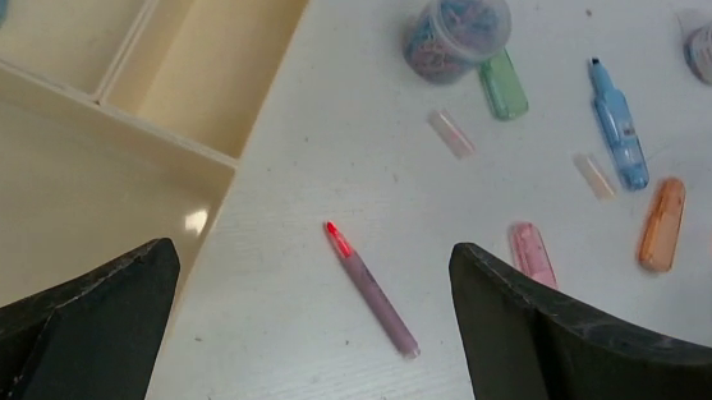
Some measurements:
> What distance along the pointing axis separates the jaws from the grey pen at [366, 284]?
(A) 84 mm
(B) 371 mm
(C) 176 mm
A
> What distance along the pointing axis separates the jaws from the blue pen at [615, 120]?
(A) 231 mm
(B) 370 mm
A
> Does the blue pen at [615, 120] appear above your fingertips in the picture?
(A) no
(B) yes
B
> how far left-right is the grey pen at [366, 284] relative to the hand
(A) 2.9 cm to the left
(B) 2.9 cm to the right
B
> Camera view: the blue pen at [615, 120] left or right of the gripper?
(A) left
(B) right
B
